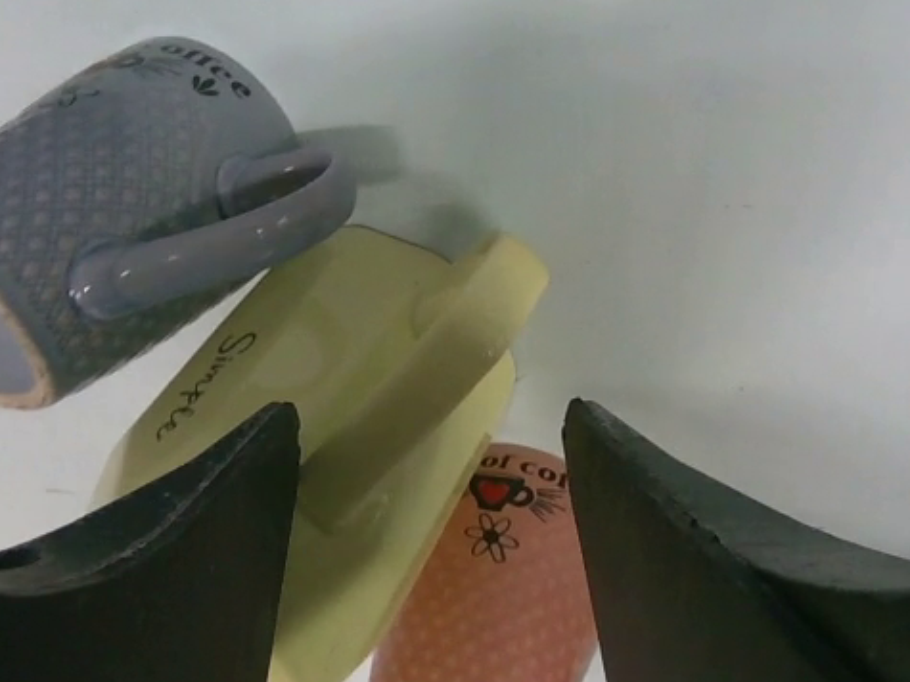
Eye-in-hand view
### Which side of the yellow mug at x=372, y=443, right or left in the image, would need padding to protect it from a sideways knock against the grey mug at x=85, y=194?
Left.

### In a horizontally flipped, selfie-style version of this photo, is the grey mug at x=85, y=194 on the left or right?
Right.

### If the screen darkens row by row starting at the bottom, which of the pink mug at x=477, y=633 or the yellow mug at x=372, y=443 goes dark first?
The pink mug.

